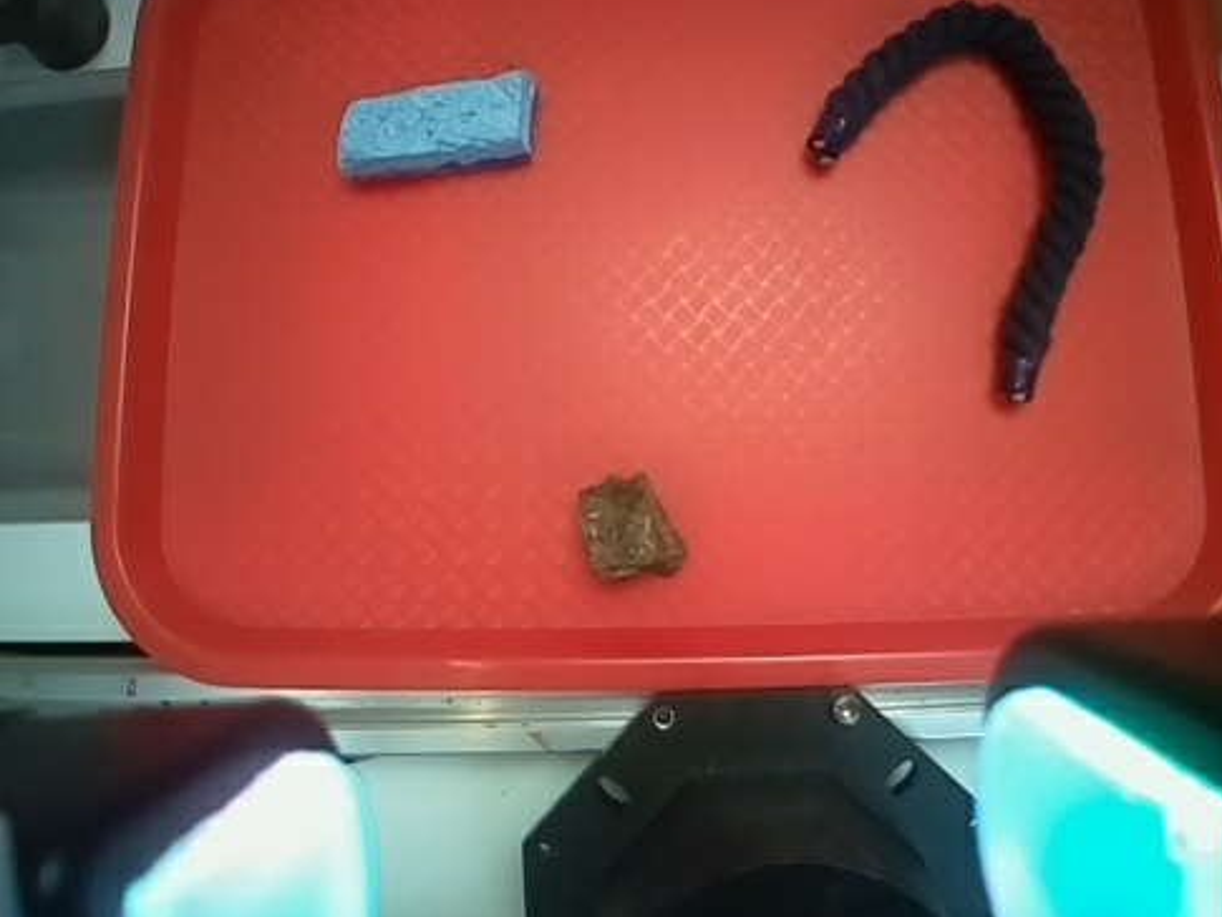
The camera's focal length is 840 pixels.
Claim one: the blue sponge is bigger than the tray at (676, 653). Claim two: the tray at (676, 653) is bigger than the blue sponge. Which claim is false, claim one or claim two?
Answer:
claim one
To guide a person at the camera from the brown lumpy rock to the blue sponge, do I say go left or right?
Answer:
left
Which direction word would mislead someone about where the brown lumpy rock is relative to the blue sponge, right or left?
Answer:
left
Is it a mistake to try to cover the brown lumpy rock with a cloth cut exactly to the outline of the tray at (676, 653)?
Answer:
no
